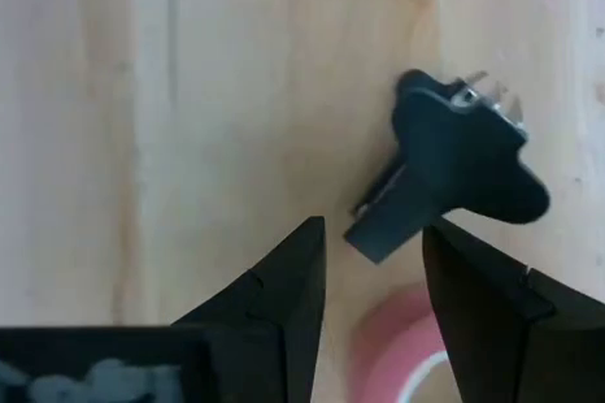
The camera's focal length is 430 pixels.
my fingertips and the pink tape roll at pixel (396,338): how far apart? 3.5 cm
